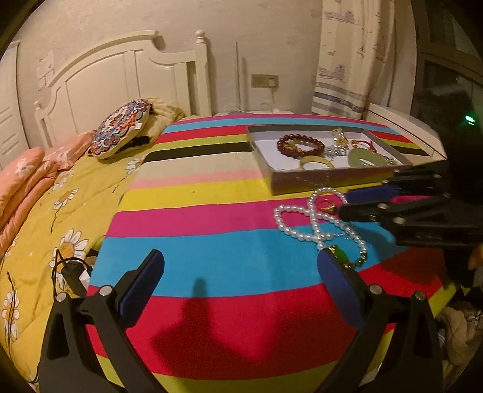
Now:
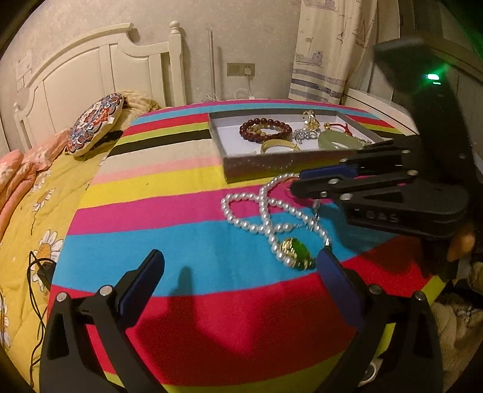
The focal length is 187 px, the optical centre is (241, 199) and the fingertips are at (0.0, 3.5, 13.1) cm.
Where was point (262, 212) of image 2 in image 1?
[313, 222]
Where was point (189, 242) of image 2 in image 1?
[242, 248]
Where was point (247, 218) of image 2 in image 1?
[295, 227]
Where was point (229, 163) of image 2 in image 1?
[277, 177]
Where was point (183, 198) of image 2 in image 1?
[231, 207]
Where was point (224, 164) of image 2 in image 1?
[272, 178]
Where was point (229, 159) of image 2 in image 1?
[278, 173]
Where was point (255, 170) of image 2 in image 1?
[299, 184]
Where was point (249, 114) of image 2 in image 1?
[284, 129]
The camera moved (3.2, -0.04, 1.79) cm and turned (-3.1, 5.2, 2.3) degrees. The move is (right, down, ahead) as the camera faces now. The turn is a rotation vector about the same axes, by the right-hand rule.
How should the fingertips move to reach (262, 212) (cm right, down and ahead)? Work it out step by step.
Match in image 1: (313, 222)
Lens distortion: too large to triangulate
Depth ≈ 16.6 cm
Right of the camera = (x - centre x) · depth / focal length = (262 - 241) · 16.6 / 187 = 1.9 cm
Down from the camera = (y - centre y) · depth / focal length = (212 - 199) · 16.6 / 187 = 1.2 cm
Offset = (right, down, depth) - fingertips = (1.9, 1.2, 16.6) - (0.0, 3.5, 13.1) = (1.9, -2.3, 3.5) cm
Between the fingers? no
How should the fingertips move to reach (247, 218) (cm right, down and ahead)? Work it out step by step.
Match in image 1: (295, 227)
Lens distortion: small
Corrected for the turn = (295, 227) rotated by (3.1, -5.2, -2.3) degrees = (278, 214)
Disparity in x = 278 - 247 = 31 px
Pixels from centre = 278 - 241 = 37 px
Depth = (focal length · move right - pixels from centre · move ahead) / disparity = (187 · 3.2 - 37 · 1.79) / 31 = (598.4 - 66.23) / 31 = 532.17 / 31 = 17.2 cm
Right of the camera = (x - centre x) · depth / focal length = (247 - 241) · 17.2 / 187 = 0.6 cm
Down from the camera = (y - centre y) · depth / focal length = (218 - 199) · 17.2 / 187 = 1.7 cm
Offset = (right, down, depth) - fingertips = (0.6, 1.7, 17.2) - (0.0, 3.5, 13.1) = (0.6, -1.8, 4.1) cm
Between the fingers? no
